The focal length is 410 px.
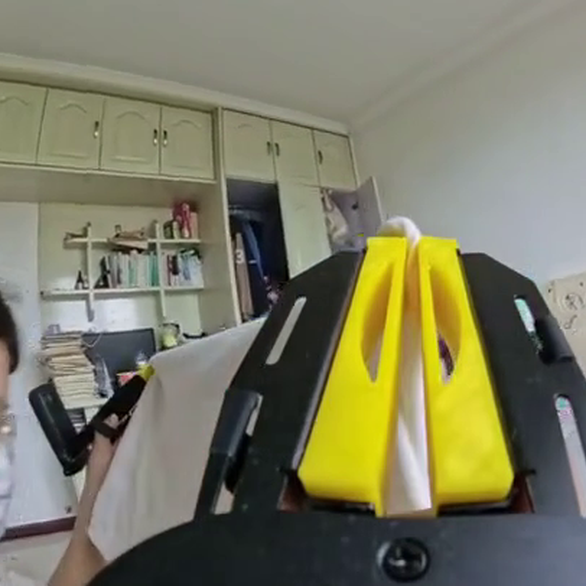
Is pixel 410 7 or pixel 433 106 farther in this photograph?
pixel 433 106

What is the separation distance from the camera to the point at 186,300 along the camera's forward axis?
495.7 centimetres

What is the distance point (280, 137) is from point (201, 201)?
1256 millimetres

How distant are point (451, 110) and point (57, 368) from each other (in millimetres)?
4822

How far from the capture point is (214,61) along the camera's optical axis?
388.2 centimetres

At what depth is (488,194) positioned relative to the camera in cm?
383.2

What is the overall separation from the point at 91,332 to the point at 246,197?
234.3cm

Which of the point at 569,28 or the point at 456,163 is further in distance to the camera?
the point at 456,163

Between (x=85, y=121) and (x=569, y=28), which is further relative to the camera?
(x=85, y=121)

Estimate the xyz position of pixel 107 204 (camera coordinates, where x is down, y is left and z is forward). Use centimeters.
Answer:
(-96.6, 220.5, 459.5)

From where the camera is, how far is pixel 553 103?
307.3 centimetres

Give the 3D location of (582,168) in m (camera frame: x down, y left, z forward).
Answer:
(-1.115, -2.567, 2.933)

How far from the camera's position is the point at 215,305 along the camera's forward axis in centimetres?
469.2

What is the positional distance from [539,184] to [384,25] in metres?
2.254

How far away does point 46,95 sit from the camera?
3556 mm

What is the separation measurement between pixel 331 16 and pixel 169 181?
2.351m

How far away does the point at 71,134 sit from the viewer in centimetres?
370.2

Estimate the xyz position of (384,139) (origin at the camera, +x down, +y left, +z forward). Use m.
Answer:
(-2.022, -1.149, 5.039)

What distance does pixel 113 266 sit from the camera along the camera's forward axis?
4.421 metres

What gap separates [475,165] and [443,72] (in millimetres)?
1260

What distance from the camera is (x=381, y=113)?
16.482 ft
